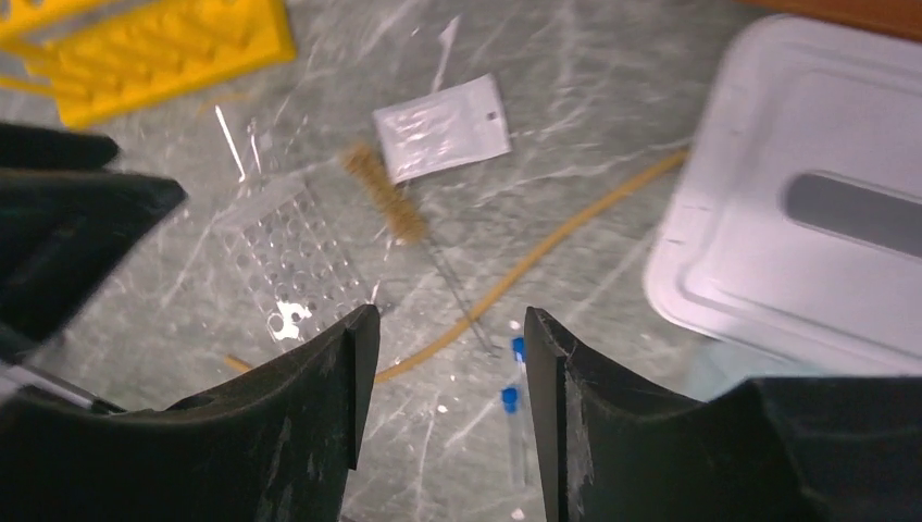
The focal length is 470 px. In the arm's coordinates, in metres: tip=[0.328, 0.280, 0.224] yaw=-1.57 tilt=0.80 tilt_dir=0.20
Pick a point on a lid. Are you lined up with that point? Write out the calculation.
Lid: pixel (785, 265)
Where the gripper would land if lowered straight down: (522, 257)
Error right in the picture ≈ 0.176 m
Error up in the picture ≈ -0.002 m
Picture right, in the arm's axes = (cos(yaw), sin(yaw)) = (cos(-1.57), sin(-1.57)) = (0.001, -1.000)
Picture up, in the arm's axes = (-sin(yaw), cos(yaw)) = (1.000, 0.001)
Move = error right * picture right + error up * picture up = 0.176 * (0.001, -1.000) + (-0.002) * (1.000, 0.001) = (-0.002, -0.176) m
Target = tip + move = (0.328, 0.280) + (-0.002, -0.176) = (0.326, 0.104) m
Length of the move = sqrt((-0.002)^2 + (-0.176)^2) = 0.176 m
Lined up (within 0.02 m)? 0.176 >= 0.02, so no
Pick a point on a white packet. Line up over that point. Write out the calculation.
White packet: pixel (443, 131)
Where the gripper would land if lowered straight down: (522, 257)
Error right in the picture ≈ -0.061 m
Error up in the picture ≈ 0.097 m
Picture right, in the arm's axes = (cos(yaw), sin(yaw)) = (cos(-1.57), sin(-1.57)) = (0.001, -1.000)
Picture up, in the arm's axes = (-sin(yaw), cos(yaw)) = (1.000, 0.001)
Move = error right * picture right + error up * picture up = -0.061 * (0.001, -1.000) + 0.097 * (1.000, 0.001) = (0.097, 0.061) m
Target = tip + move = (0.328, 0.280) + (0.097, 0.061) = (0.425, 0.341) m
Length of the move = sqrt(0.097^2 + 0.061^2) = 0.115 m
Lined up before the move (within 0.02 m)? 0.115 >= 0.02, so no
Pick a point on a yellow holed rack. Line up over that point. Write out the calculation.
Yellow holed rack: pixel (164, 49)
Where the gripper would land if lowered straight down: (522, 257)
Error right in the picture ≈ -0.298 m
Error up in the picture ≈ 0.172 m
Picture right, in the arm's axes = (cos(yaw), sin(yaw)) = (cos(-1.57), sin(-1.57)) = (0.001, -1.000)
Picture up, in the arm's axes = (-sin(yaw), cos(yaw)) = (1.000, 0.001)
Move = error right * picture right + error up * picture up = -0.298 * (0.001, -1.000) + 0.172 * (1.000, 0.001) = (0.172, 0.298) m
Target = tip + move = (0.328, 0.280) + (0.172, 0.298) = (0.500, 0.578) m
Length of the move = sqrt(0.172^2 + 0.298^2) = 0.344 m
Lined up before the move (within 0.02 m)? 0.344 >= 0.02, so no
